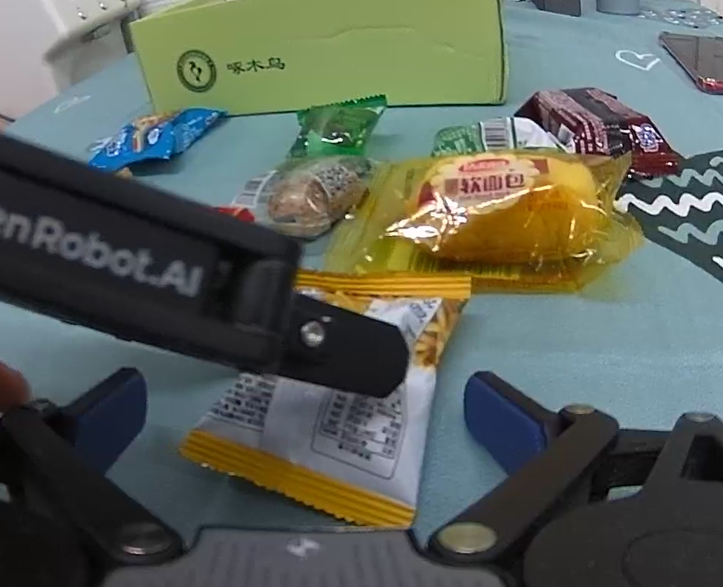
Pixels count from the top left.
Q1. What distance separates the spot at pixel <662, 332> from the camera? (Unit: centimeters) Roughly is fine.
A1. approx. 18 cm

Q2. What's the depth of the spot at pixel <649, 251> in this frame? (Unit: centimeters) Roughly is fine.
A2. approx. 21 cm

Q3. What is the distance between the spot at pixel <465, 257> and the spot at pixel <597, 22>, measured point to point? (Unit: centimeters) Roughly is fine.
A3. approx. 47 cm

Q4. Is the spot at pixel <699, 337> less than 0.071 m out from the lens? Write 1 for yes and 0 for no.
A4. 0

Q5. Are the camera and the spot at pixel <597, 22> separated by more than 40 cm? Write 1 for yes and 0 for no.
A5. 1

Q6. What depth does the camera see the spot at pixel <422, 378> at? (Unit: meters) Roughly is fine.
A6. approx. 0.15 m

